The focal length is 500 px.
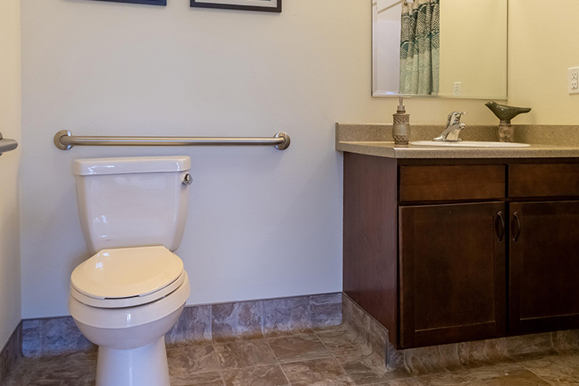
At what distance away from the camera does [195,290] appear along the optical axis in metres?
2.23

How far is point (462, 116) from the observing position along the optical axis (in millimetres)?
2241

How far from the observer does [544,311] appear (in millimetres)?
1986

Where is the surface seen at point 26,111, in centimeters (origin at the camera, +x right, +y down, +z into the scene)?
(-106, -33, 200)

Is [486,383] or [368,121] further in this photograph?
[368,121]

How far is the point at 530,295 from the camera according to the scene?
6.46 feet

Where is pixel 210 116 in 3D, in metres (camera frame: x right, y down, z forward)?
(-0.35, -0.33, 2.19)

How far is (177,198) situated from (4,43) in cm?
81

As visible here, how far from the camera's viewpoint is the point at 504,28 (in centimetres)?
250

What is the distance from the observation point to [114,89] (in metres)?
2.08

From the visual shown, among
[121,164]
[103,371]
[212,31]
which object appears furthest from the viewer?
[212,31]

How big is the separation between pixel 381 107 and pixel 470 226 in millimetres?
770

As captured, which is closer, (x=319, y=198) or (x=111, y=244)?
(x=111, y=244)

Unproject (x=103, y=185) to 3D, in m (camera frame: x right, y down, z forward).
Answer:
(-0.68, -0.03, 1.82)

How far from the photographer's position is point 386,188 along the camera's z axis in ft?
6.19

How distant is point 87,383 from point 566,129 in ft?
7.01

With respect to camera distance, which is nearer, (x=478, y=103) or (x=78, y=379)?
(x=78, y=379)

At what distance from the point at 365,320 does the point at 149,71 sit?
140 cm

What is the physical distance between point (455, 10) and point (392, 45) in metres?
0.37

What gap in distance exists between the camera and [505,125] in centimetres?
237

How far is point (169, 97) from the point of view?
2138mm

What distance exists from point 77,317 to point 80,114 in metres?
0.98

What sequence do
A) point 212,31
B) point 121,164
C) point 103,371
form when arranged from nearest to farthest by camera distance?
point 103,371 → point 121,164 → point 212,31
